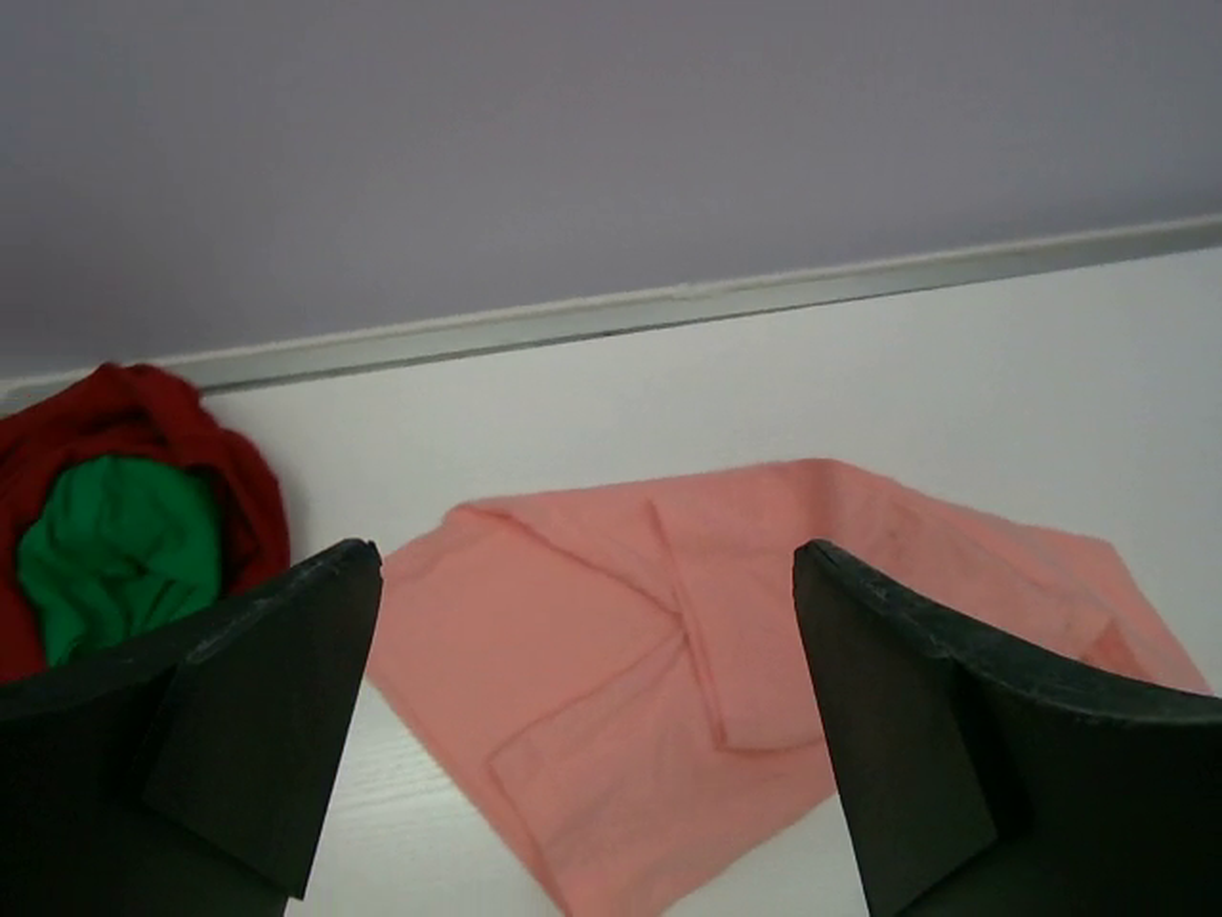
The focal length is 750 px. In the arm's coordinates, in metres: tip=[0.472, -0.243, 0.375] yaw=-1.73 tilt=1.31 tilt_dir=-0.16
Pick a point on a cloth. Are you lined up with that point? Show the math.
Cloth: at (587, 650)
Spot straight below the gripper: (606, 722)
Gap right in the picture ~ -0.013 m
Gap up in the picture ~ 0.045 m
Picture right, in the arm's axes = (cos(yaw), sin(yaw)) = (cos(-1.73), sin(-1.73)) = (-0.159, -0.987)
Picture up, in the arm's axes = (-sin(yaw), cos(yaw)) = (0.987, -0.159)
Move = gap right * picture right + gap up * picture up = -0.013 * (-0.159, -0.987) + 0.045 * (0.987, -0.159) = (0.046, 0.006) m
Target = tip + move = (0.472, -0.243) + (0.046, 0.006) = (0.518, -0.237) m
Distance to move = sqrt(0.046**2 + 0.006**2) = 0.046 m
Lined up (within 0.02 m)? 0.046 >= 0.02, so no
